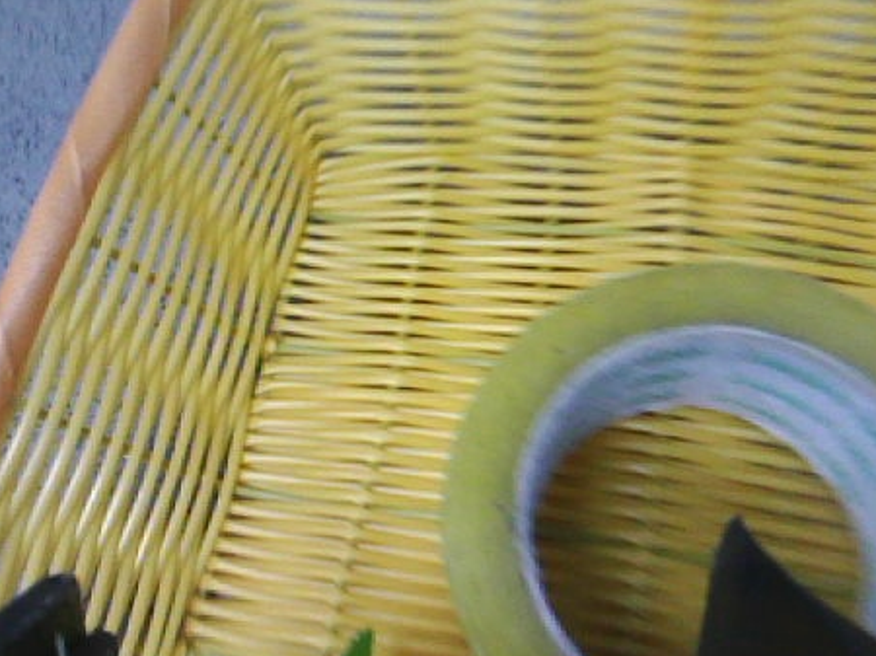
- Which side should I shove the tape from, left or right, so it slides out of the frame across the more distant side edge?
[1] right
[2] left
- [1] right
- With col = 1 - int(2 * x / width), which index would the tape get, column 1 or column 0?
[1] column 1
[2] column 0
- [2] column 0
